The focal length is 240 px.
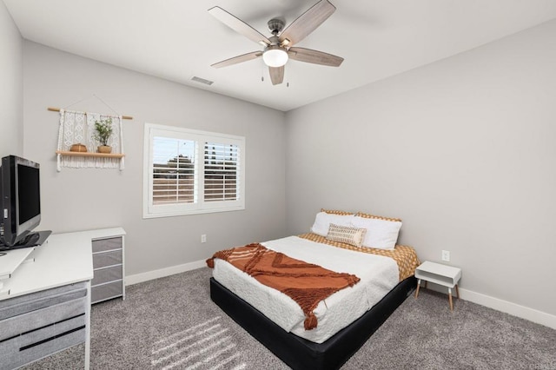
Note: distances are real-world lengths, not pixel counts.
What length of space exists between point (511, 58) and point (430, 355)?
2.84m

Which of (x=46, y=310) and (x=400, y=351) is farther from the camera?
(x=400, y=351)

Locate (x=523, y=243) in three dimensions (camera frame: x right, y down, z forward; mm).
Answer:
(2367, 565, 2314)

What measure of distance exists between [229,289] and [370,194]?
234 cm

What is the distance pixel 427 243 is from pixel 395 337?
1.36m

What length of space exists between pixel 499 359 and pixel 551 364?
0.33 meters

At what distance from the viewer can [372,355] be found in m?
1.83

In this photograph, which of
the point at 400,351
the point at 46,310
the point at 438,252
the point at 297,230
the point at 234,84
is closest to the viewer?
the point at 46,310

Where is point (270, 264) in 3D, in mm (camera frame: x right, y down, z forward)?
(-73, 784, 2367)

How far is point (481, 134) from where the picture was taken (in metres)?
2.54

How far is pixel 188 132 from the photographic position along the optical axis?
3.53 meters

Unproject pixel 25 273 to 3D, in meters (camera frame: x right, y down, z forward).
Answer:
(-1.49, 0.52, 1.42)

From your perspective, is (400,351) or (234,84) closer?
(400,351)

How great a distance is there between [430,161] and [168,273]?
3.74 m

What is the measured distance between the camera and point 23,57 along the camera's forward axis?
245 cm

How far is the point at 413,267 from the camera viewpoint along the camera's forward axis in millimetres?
2824

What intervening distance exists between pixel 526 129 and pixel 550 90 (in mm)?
360

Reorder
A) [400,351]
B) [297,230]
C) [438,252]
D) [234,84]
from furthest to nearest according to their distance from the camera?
[297,230] > [234,84] > [438,252] > [400,351]

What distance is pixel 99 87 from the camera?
112 inches

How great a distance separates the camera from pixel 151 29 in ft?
7.30

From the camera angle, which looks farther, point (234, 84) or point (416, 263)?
point (234, 84)

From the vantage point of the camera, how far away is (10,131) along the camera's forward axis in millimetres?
2027

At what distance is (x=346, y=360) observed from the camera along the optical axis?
1.77m
